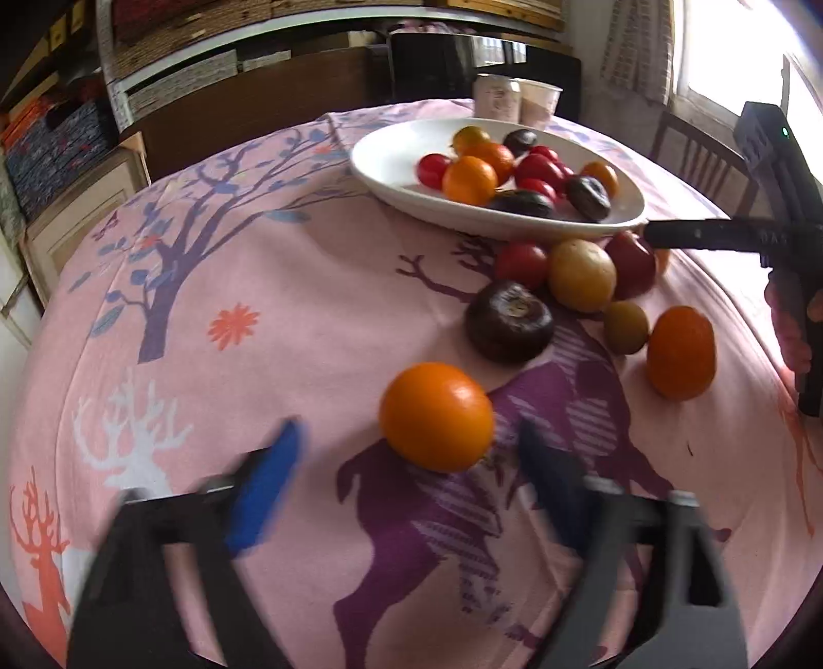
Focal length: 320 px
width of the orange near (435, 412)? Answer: About 0.039 meters.
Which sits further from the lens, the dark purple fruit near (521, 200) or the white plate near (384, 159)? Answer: I'd go with the white plate.
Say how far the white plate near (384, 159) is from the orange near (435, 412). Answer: roughly 0.236 meters
